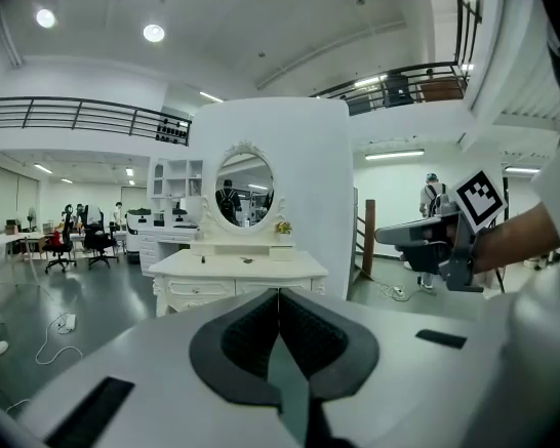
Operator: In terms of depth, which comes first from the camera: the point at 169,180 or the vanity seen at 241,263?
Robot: The vanity seen at 241,263, it seems.
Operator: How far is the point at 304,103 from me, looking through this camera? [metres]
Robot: 1.283 metres, roughly.
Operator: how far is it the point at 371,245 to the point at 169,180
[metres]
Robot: Roughly 3.598 metres in a straight line.
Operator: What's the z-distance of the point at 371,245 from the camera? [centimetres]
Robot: The point at 371,245 sits about 243.9 centimetres away.
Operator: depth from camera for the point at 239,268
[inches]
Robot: 32.8 inches.
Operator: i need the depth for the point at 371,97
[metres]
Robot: It's roughly 2.290 metres from the lens.
